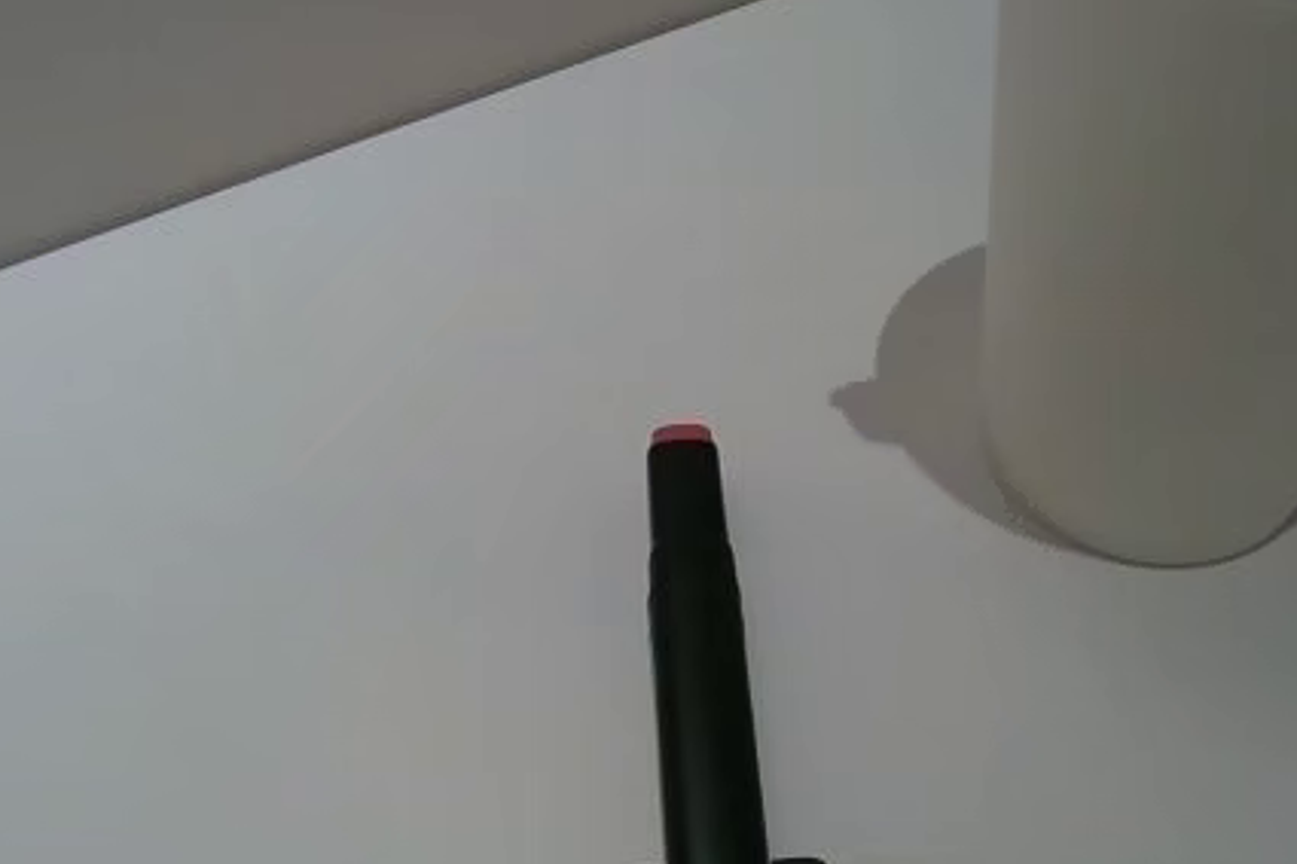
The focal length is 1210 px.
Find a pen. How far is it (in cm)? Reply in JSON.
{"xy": [706, 709], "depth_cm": 18.4}
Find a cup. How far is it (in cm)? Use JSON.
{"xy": [1222, 221], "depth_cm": 15.1}
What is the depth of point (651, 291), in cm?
26.0
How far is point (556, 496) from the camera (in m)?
0.226
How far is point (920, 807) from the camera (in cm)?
18.8
